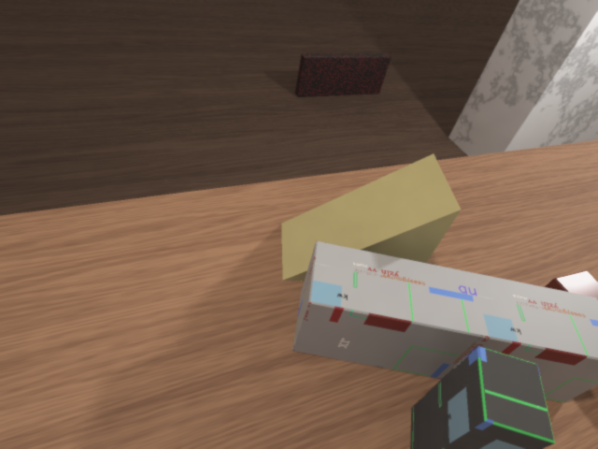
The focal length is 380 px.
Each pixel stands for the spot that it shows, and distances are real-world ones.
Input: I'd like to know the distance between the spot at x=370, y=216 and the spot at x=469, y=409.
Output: 5 inches
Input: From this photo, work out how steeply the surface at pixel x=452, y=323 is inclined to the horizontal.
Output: 0°
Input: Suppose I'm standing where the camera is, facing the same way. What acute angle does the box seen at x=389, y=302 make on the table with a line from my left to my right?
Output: 7°
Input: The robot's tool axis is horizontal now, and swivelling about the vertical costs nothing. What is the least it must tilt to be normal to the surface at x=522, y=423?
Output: 90°
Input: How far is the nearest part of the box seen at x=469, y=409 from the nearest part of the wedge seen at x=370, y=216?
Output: 3 inches
